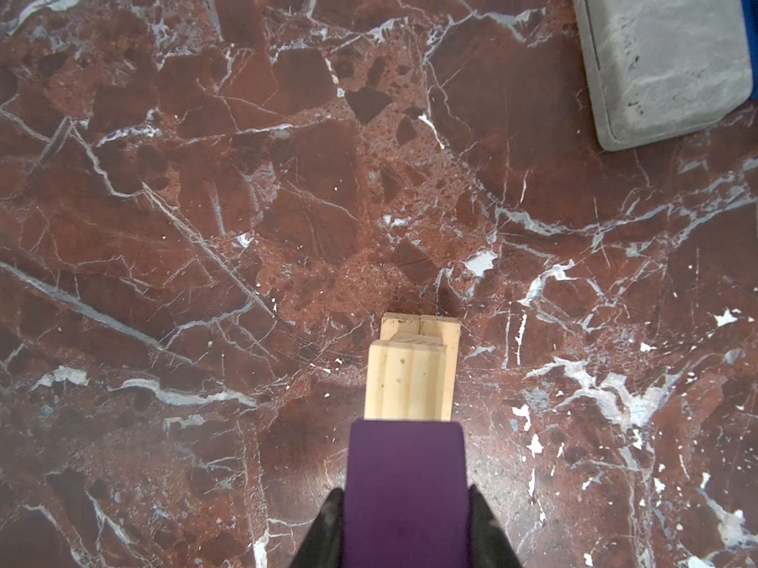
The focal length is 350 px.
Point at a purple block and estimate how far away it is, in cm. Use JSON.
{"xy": [404, 538], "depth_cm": 7.7}
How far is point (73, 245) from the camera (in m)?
0.276
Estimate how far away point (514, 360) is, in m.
0.238
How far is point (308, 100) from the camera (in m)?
0.246
